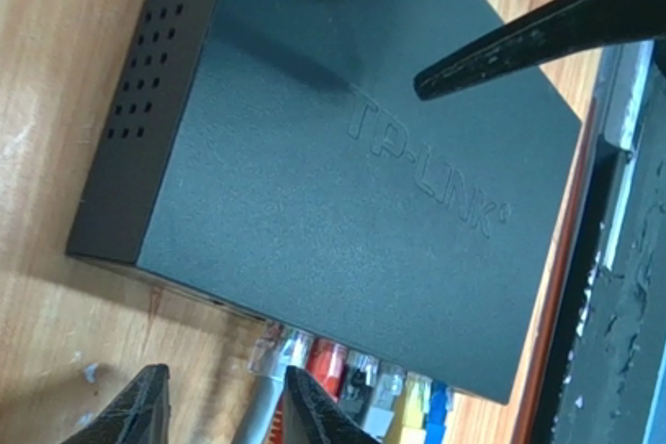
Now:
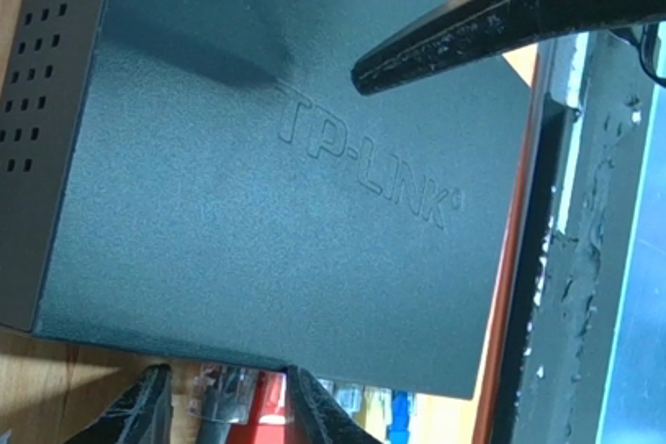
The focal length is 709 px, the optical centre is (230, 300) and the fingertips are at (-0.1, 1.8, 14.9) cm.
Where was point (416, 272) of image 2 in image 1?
[461, 273]
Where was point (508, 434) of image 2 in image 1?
out of view
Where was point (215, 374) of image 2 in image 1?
[274, 338]
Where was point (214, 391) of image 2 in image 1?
[272, 352]
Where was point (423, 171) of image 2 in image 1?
[473, 182]
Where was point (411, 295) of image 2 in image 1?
[455, 294]
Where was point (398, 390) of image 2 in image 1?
[438, 382]
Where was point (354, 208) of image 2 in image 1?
[408, 206]
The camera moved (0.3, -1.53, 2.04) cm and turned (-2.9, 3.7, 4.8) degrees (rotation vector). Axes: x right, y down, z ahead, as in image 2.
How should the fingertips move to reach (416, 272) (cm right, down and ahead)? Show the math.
Same point in image 1: (461, 273)
Lens distortion: small
Corrected for the turn = (461, 273) rotated by (2.9, -3.7, -4.8) degrees = (408, 221)
Disparity in y = 221 - 272 = -51 px
Pixels from centre = 221 - 300 = -79 px
Depth = (focal length * move down - pixels from centre * move ahead) / disparity = (709 * (-1.53) - (-79) * 2.04) / (-51) = (-1084.77 - (-161.16)) / (-51) = -923.61 / (-51) = 18.1 cm
Right of the camera = (x - centre x) * depth / focal length = (416 - 230) * 18.1 / 709 = 4.7 cm
Down from the camera = (y - centre y) * depth / focal length = (272 - 300) * 18.1 / 709 = -0.7 cm
Offset = (right, down, depth) - fingertips = (4.7, -0.7, 18.1) - (-0.1, 1.8, 14.9) = (4.8, -2.5, 3.2) cm
Between the fingers? no
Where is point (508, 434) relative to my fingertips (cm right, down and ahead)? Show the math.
Same point in image 1: out of view, so can't triangulate
Depth by eye: about 31.5 cm
Right of the camera = (x - centre x) * depth / focal length = (508 - 230) * 31.5 / 709 = 12.4 cm
Down from the camera = (y - centre y) * depth / focal length = (434 - 300) * 31.5 / 709 = 6.0 cm
Offset = (right, down, depth) - fingertips = (12.4, 6.0, 31.5) - (-0.1, 1.8, 14.9) = (12.5, 4.2, 16.6) cm
Between the fingers? no
